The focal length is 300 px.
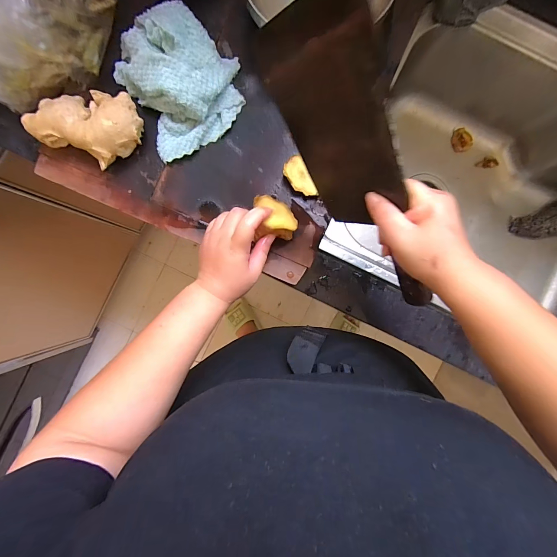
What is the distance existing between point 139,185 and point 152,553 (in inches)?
15.09

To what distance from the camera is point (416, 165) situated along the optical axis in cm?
63.8

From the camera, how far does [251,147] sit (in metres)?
0.40

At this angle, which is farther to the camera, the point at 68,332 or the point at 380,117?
the point at 68,332

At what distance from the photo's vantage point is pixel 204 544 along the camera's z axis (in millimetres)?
138

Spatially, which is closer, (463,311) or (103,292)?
(463,311)

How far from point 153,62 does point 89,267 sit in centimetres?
86.1

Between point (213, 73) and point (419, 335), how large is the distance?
17.56 inches

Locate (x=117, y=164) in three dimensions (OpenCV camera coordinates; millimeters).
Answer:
(-210, -150, 398)

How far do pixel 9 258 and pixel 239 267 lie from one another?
0.77 m

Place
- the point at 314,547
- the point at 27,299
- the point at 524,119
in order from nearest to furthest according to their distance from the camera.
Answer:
the point at 314,547 → the point at 524,119 → the point at 27,299

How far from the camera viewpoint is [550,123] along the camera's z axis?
1.698 ft

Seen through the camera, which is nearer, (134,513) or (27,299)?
(134,513)

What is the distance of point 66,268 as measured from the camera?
949mm

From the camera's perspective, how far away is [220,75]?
14.99 inches

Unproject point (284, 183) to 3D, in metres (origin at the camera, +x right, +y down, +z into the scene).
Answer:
(0.009, -0.126, 0.401)

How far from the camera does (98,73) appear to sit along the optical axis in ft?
1.29

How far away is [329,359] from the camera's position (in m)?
0.34

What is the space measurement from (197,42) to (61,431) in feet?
1.49

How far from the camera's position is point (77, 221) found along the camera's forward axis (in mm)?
934

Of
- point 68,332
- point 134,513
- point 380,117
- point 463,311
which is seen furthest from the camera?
point 68,332

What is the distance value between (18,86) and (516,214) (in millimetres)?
853

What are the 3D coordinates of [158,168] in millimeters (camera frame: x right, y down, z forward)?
(-158, -145, 401)
